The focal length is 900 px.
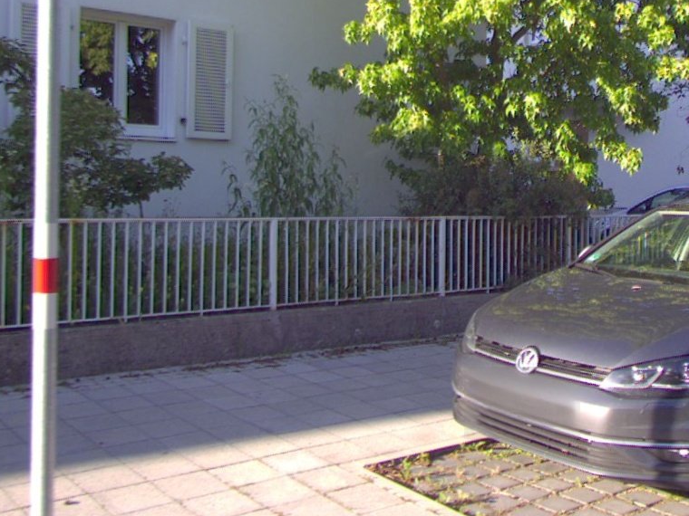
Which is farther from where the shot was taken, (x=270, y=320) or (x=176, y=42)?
(x=176, y=42)

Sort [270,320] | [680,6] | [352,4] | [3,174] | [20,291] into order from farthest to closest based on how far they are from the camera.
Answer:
1. [352,4]
2. [680,6]
3. [270,320]
4. [3,174]
5. [20,291]

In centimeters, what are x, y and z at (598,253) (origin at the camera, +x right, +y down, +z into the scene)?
(163, -3, 569)

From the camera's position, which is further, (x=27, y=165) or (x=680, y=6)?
(x=680, y=6)

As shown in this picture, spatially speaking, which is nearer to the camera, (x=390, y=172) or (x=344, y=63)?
(x=344, y=63)

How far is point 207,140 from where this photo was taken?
9.98 m

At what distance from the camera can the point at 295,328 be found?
7584mm

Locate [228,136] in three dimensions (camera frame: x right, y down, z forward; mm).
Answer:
(-1280, -1318, 10088)

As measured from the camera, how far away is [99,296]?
6797mm

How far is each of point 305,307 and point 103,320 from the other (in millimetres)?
1649

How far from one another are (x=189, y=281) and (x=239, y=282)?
40 centimetres

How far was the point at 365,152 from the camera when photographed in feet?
37.2

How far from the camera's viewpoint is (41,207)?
21.5 ft

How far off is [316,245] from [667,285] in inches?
164

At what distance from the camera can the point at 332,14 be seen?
10866 millimetres

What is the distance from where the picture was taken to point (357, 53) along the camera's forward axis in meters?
11.1

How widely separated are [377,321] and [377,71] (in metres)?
2.63

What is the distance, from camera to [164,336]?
687 centimetres

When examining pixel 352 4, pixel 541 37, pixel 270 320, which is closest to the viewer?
pixel 270 320

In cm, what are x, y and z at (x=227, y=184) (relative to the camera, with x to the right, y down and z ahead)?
(-130, -81, 1017)

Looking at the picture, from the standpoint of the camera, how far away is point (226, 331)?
718 centimetres

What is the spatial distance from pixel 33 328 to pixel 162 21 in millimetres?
4522

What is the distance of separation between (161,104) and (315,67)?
196 cm
